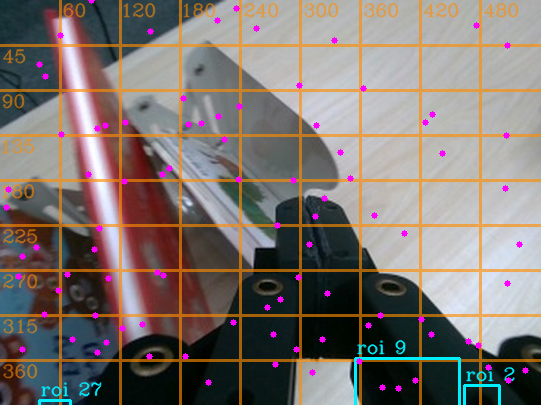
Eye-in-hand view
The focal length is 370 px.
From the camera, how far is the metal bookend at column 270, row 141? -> About 11.9 inches
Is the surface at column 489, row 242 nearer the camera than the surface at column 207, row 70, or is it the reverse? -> The surface at column 207, row 70
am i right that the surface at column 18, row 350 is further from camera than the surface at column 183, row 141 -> No
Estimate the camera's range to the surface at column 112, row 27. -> About 54.2 inches
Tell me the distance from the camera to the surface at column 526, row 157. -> About 16.7 inches
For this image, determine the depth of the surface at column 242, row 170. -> About 15.2 inches
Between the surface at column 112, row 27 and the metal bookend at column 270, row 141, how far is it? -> About 54.0 inches
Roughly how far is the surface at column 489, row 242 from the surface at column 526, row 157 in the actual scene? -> About 4.8 inches
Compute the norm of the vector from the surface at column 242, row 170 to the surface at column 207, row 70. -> About 4.8 inches
